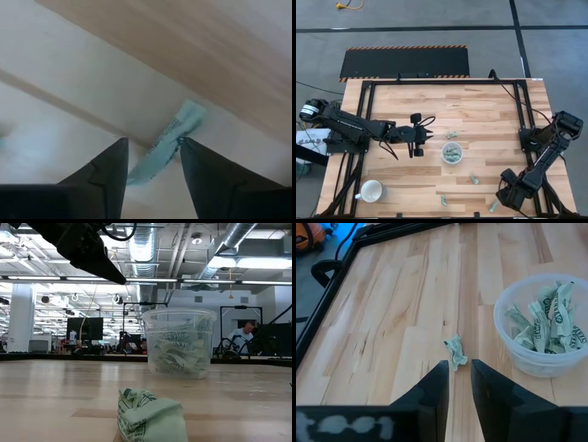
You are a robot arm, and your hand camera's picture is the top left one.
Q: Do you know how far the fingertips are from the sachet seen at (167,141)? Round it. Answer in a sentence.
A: I estimate 0.01 m.
